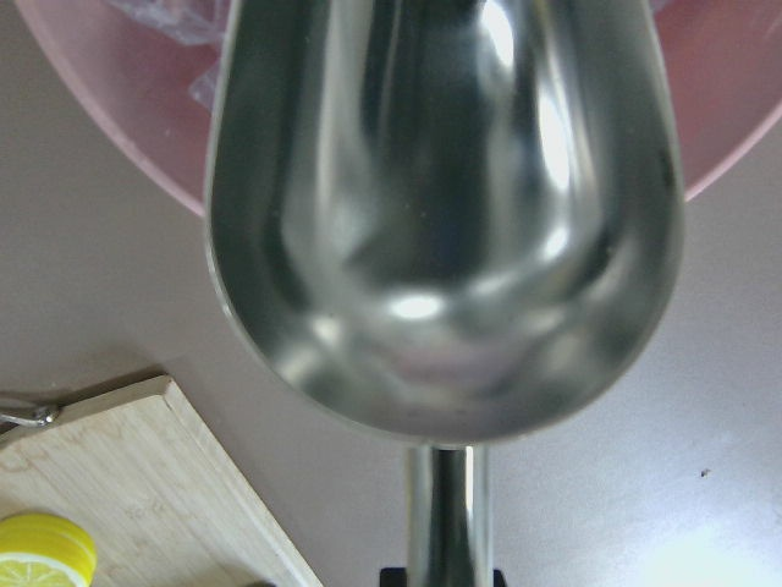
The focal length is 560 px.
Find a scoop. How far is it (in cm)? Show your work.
Pixel: (444, 201)
Edges: (221, 293), (668, 293)
Size in the image = 668 - 221 = 447 px
Physical size ~ 10.5 cm
Distance = focal length * physical size / size in the image = 560 * 10.5 / 447 = 13.2 cm
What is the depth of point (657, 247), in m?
0.133
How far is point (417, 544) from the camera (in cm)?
11.2
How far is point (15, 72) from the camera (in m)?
0.213
